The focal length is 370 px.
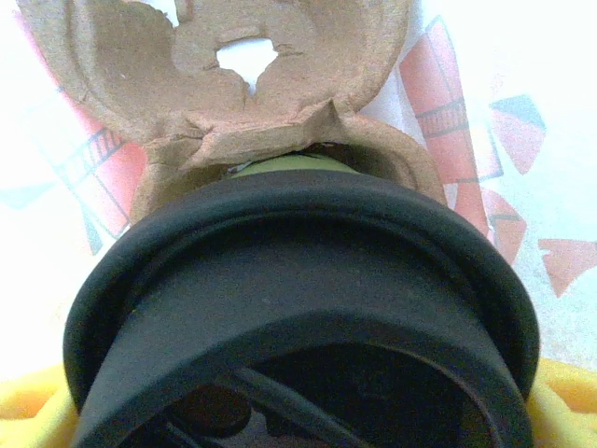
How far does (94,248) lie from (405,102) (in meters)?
0.153

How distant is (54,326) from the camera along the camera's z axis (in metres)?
0.189

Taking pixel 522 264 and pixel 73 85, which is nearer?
pixel 73 85

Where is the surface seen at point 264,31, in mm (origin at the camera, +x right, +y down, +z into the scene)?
(-11, -73, 137)

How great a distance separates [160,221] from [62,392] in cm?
4.1

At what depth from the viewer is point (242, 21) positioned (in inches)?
5.39

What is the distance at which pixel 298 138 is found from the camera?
111 mm

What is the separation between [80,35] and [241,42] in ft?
0.178

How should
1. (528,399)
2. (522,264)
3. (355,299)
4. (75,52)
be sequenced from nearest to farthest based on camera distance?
(355,299), (528,399), (75,52), (522,264)

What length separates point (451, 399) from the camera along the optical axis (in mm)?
71

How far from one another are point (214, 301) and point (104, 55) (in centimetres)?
11.4

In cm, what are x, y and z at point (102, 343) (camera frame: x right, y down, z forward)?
(-3.7, 2.3, 6.9)

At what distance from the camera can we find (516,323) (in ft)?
0.217

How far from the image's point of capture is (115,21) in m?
0.125

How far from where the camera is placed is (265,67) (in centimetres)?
13.9

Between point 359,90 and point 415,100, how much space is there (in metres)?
0.039

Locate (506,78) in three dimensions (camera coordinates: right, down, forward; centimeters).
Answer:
(8.5, -5.9, 14.5)

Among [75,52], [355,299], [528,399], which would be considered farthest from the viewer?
[75,52]

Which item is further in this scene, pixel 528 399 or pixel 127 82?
pixel 127 82

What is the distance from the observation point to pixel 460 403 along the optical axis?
69 millimetres

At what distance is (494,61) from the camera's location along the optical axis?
14.3 centimetres
